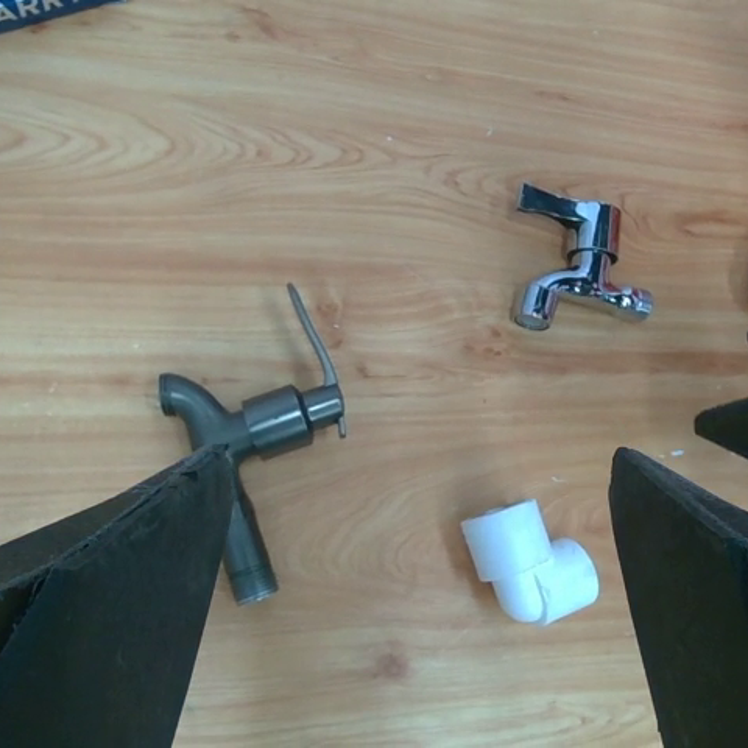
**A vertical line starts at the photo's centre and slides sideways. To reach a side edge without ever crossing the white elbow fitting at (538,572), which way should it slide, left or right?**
left

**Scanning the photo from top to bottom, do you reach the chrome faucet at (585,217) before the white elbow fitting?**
yes

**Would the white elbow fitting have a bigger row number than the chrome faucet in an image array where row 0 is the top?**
yes

